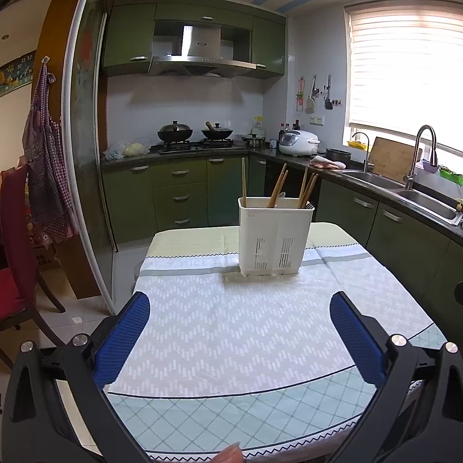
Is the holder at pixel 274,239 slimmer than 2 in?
No

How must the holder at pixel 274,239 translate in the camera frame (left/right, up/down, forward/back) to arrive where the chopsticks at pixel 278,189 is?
Right: 0.5 in, up: 4.0 in and forward: 0.3 in

